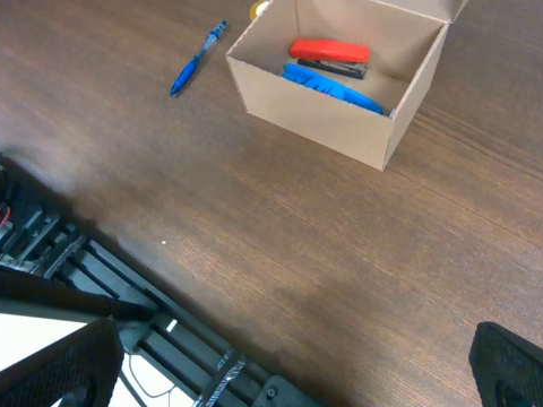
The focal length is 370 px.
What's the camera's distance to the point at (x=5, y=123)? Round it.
55 cm

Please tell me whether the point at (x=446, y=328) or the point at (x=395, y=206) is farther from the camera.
the point at (x=395, y=206)

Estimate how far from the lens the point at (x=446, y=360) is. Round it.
33 cm

